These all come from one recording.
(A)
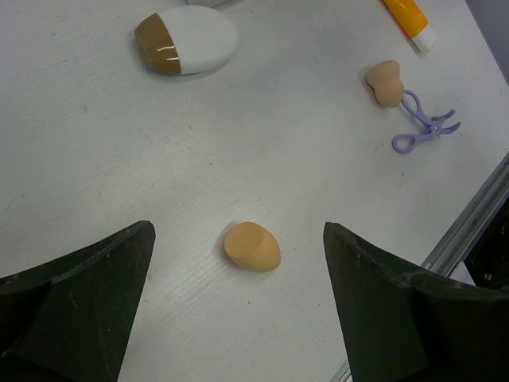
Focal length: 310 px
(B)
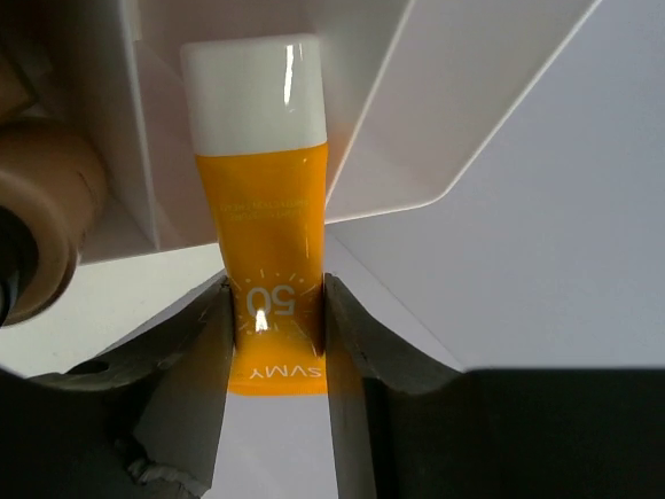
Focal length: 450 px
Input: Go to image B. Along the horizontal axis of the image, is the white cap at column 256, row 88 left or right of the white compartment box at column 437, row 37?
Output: Left.
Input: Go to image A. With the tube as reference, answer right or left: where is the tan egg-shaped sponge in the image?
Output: Left.
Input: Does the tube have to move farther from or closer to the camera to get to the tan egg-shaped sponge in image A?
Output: Closer.
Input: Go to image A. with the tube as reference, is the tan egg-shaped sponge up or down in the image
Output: Down.
